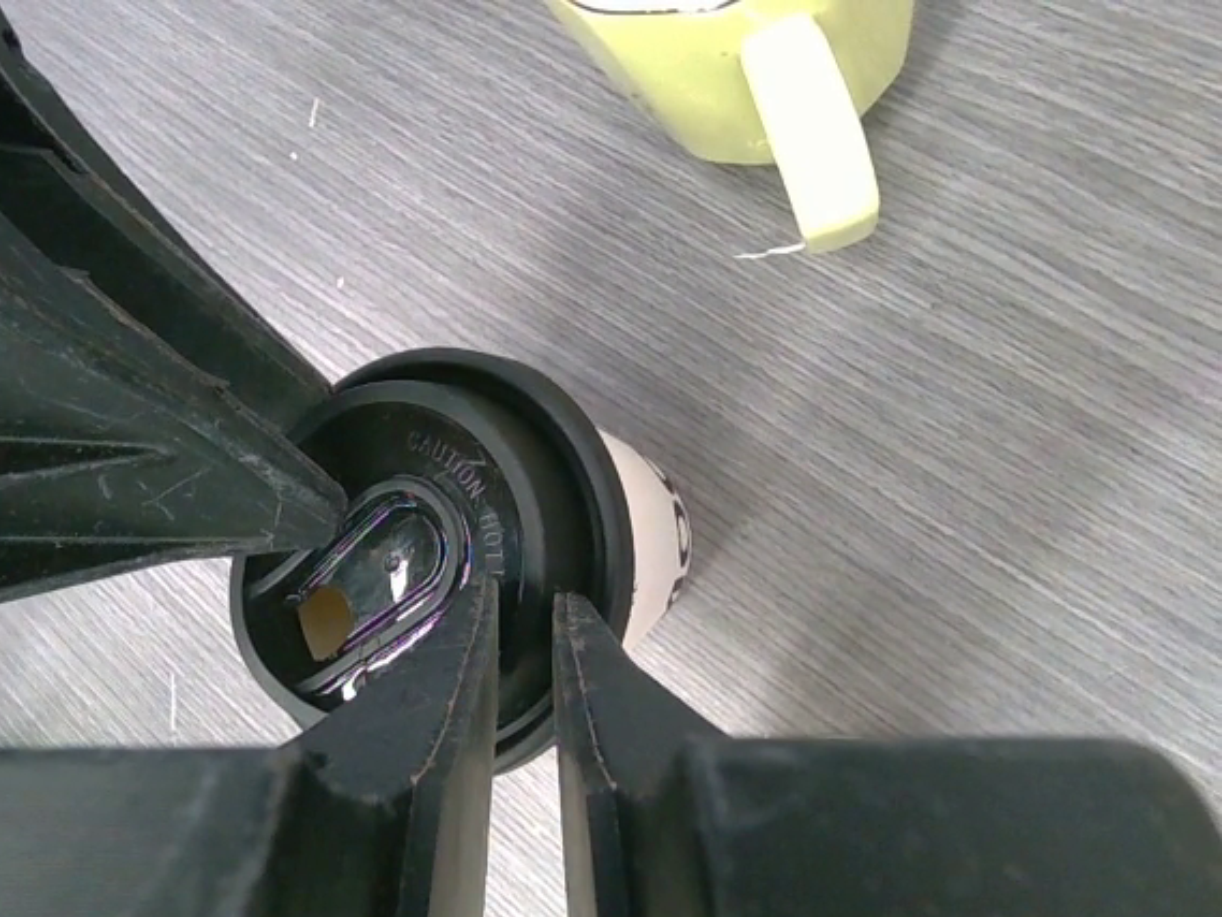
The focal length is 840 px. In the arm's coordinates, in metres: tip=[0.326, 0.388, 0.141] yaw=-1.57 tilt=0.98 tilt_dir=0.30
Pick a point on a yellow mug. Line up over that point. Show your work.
Yellow mug: pixel (752, 80)
Where the gripper would land: (528, 614)
Error right in the picture ≈ 0.037 m
Error up in the picture ≈ 0.100 m
Picture right, in the arm's axes = (cos(yaw), sin(yaw)) = (cos(-1.57), sin(-1.57)) = (0.001, -1.000)
Picture up, in the arm's axes = (-sin(yaw), cos(yaw)) = (1.000, 0.001)
Move = error right · picture right + error up · picture up = 0.037 · (0.001, -1.000) + 0.100 · (1.000, 0.001) = (0.100, -0.037) m
Target = tip + move = (0.326, 0.388) + (0.100, -0.037) = (0.426, 0.351) m
Distance to move = √(0.100² + (-0.037)²) = 0.107 m
Lined up already (within 0.02 m)? 0.107 ≥ 0.02, so no
